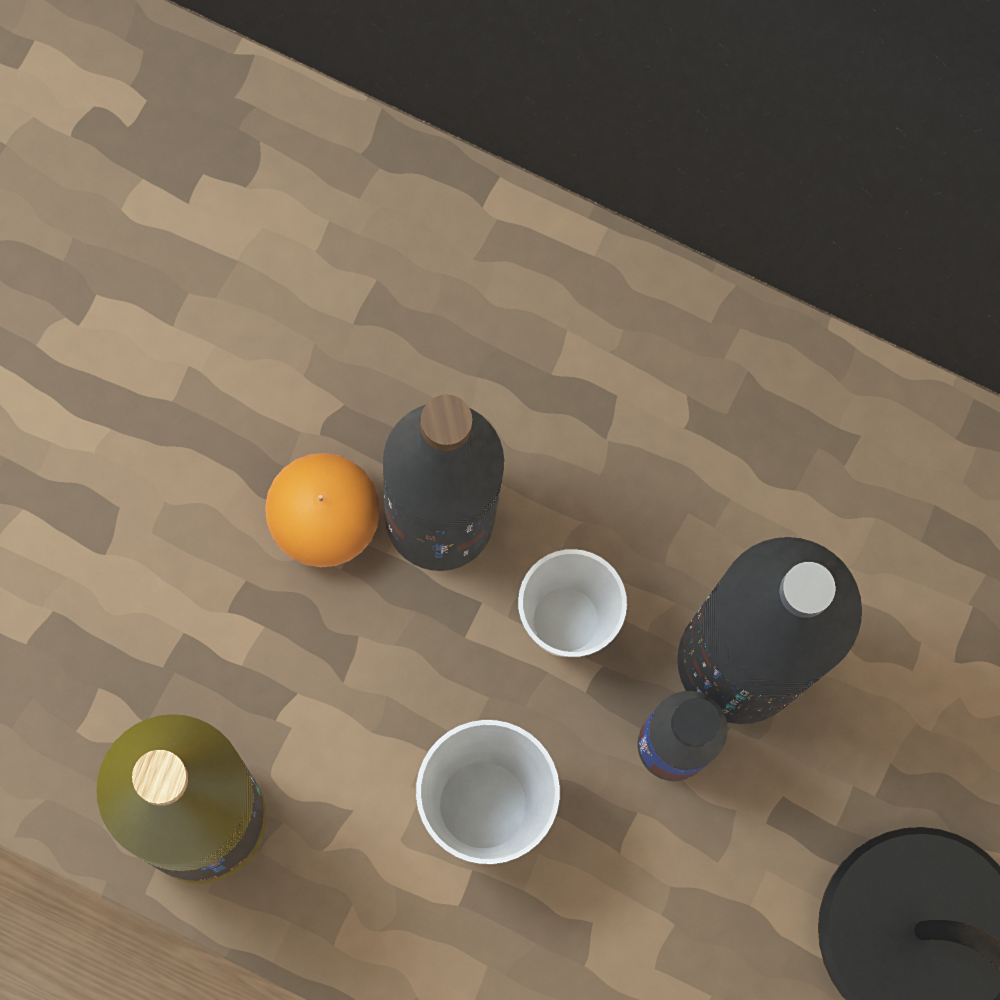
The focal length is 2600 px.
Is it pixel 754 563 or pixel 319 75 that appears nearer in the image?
pixel 754 563

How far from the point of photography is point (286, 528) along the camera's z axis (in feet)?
5.716

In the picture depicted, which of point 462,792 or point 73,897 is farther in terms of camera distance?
point 73,897

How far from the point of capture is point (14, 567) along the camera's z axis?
1792 mm

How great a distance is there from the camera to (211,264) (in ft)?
6.032

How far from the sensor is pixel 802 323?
6.056 feet

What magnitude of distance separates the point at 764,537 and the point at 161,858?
1.691 ft

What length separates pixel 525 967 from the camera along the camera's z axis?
1751mm

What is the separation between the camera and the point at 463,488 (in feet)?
5.234

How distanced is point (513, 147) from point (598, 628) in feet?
2.630

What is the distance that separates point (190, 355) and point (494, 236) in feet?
0.759

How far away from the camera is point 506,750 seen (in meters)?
1.726

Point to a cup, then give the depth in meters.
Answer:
(487, 791), 1.769 meters

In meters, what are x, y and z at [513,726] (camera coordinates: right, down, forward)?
(0.009, 0.145, 1.669)

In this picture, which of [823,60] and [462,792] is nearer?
[462,792]

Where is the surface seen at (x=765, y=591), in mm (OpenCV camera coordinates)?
(156, 54, 1526)

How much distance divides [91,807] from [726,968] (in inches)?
17.43

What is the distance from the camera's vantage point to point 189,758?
1.493m
